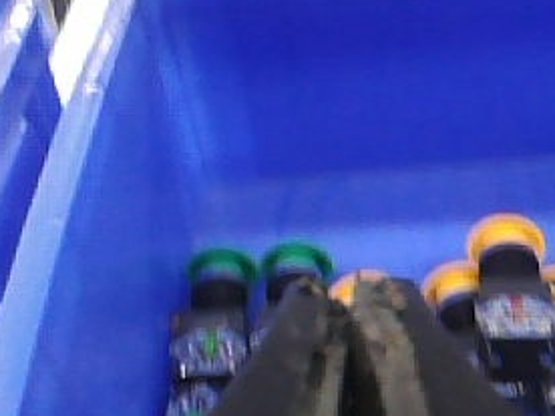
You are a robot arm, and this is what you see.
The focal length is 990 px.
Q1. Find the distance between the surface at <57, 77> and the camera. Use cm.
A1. I'd estimate 51.5 cm.

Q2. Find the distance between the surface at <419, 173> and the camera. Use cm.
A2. I'd estimate 59.2 cm.

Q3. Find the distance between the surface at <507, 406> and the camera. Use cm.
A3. I'd estimate 8.3 cm.

